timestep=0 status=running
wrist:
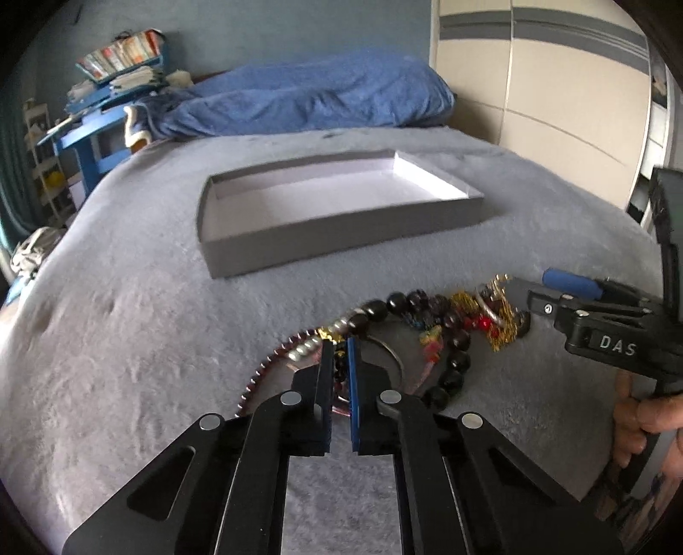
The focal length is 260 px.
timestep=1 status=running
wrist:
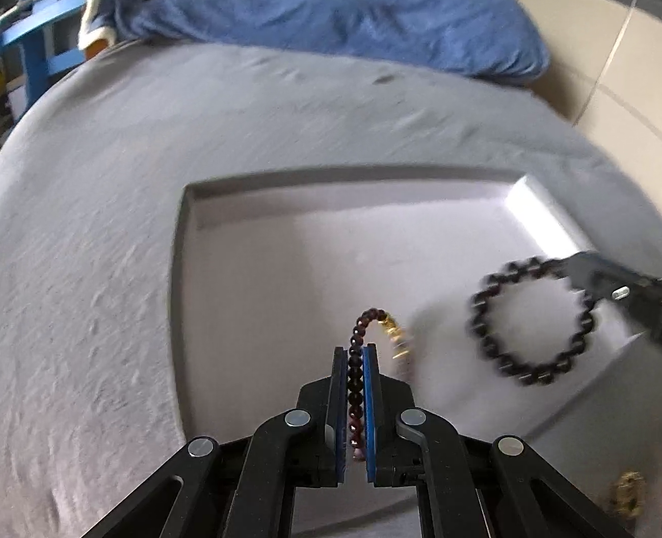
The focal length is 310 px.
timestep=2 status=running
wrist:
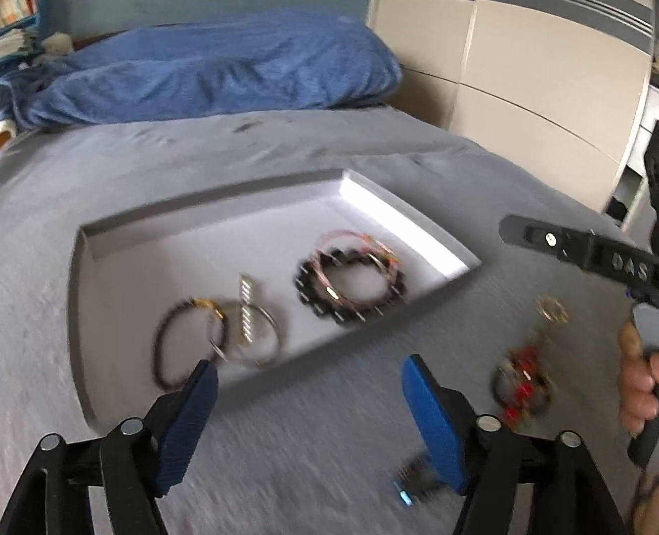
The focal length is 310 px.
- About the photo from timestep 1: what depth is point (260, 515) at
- roughly 4.6 cm
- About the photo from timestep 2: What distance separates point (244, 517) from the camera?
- roughly 10.6 cm
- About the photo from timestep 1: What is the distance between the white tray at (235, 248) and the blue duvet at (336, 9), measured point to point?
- roughly 79.0 cm
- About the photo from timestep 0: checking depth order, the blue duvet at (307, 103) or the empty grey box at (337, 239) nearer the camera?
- the empty grey box
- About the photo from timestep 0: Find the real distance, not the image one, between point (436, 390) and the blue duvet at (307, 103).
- roughly 105.7 cm
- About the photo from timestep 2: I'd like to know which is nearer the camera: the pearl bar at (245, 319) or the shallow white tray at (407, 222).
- the pearl bar
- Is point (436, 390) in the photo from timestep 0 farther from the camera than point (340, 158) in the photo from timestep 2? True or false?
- false
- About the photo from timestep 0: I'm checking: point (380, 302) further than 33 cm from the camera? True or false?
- false
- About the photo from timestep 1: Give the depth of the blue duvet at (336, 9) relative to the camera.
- roughly 61.5 cm
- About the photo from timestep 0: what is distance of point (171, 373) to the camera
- roughly 13.0 cm
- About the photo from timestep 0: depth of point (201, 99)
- roughly 75.9 cm
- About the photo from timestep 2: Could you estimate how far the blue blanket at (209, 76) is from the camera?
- roughly 74.9 cm
